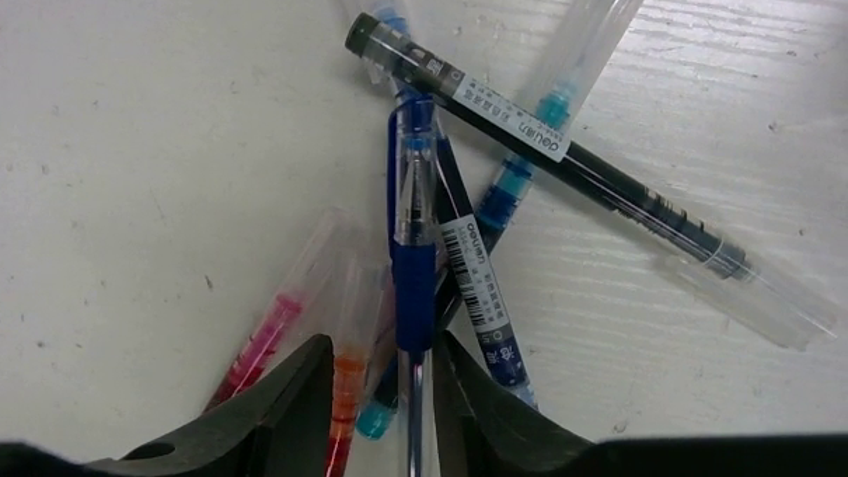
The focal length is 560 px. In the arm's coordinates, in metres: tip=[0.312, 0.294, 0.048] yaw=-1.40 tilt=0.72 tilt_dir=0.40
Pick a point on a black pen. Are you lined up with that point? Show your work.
Black pen: at (540, 128)
Spot straight below the gripper: (386, 338)
Gap right in the picture ≈ 0.039 m
Gap up in the picture ≈ 0.056 m
Picture right, in the arm's axes = (cos(yaw), sin(yaw)) = (cos(-1.40), sin(-1.40)) = (0.170, -0.985)
Picture up, in the arm's axes = (-sin(yaw), cos(yaw)) = (0.985, 0.170)
Move = gap right * picture right + gap up * picture up = 0.039 * (0.170, -0.985) + 0.056 * (0.985, 0.170) = (0.062, -0.029) m
New position = tip + move = (0.312, 0.294) + (0.062, -0.029) = (0.374, 0.265) m
Distance to move = sqrt(0.062^2 + (-0.029)^2) = 0.068 m
Lined up (within 0.02 m)? 0.068 >= 0.02, so no
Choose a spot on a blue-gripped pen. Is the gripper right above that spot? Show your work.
Blue-gripped pen: at (414, 254)
Spot straight below the gripper: (386, 338)
Gap right in the picture ≈ 0.009 m
Gap up in the picture ≈ 0.025 m
Picture right, in the arm's axes = (cos(yaw), sin(yaw)) = (cos(-1.40), sin(-1.40)) = (0.170, -0.985)
Picture up, in the arm's axes = (-sin(yaw), cos(yaw)) = (0.985, 0.170)
Move = gap right * picture right + gap up * picture up = 0.009 * (0.170, -0.985) + 0.025 * (0.985, 0.170) = (0.026, -0.005) m
New position = tip + move = (0.312, 0.294) + (0.026, -0.005) = (0.338, 0.289) m
Distance to move = sqrt(0.026^2 + (-0.005)^2) = 0.026 m
Lined up (within 0.02 m)? 0.026 >= 0.02, so no
